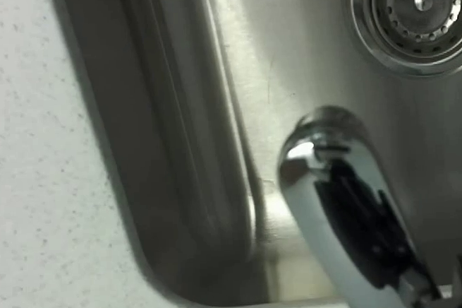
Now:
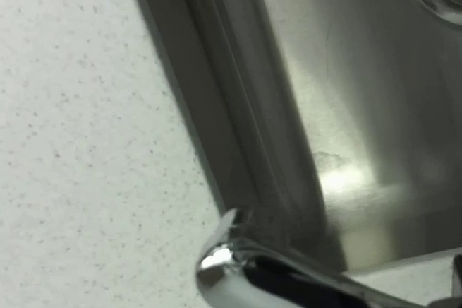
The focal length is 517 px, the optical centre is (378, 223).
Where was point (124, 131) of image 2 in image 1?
[36, 148]
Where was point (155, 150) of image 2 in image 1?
[66, 170]
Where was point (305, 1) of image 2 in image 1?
[251, 30]
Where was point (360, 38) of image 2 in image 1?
[303, 72]
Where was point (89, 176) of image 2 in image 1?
out of view
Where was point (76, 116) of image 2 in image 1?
out of view
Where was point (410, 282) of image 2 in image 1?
out of view
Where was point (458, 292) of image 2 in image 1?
on the gripper
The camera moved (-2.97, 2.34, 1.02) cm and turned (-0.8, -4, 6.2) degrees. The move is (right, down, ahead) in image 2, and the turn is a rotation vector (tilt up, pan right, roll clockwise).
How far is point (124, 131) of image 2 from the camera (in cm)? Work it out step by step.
Match in image 1: (36, 148)
Lens distortion: small
Without the rotation = (36, 148) rotated by (0.8, 4, -6.2) degrees = (79, 178)
Parallax in y = 178 - 131 = 47 px
Pixels from centre = 178 - 223 = -45 px
Depth = (focal length * move down - pixels from centre * move ahead) / parallax = (517 * 2.34 - (-45) * 1.02) / 47 = (1209.78 - (-45.9)) / 47 = 1255.68 / 47 = 26.7 cm
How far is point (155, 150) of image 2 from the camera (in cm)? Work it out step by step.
Match in image 1: (66, 170)
Lens distortion: small
Without the rotation = (66, 170) rotated by (0.8, 4, -6.2) degrees = (109, 196)
Parallax in x = 109 - 155 = -46 px
Pixels from centre = 109 - 378 = -269 px
Depth = (focal length * move right - pixels from centre * move ahead) / parallax = (517 * (-2.97) - (-269) * 1.02) / (-46) = (-1535.49 - (-274.38)) / (-46) = -1261.11 / (-46) = 27.4 cm
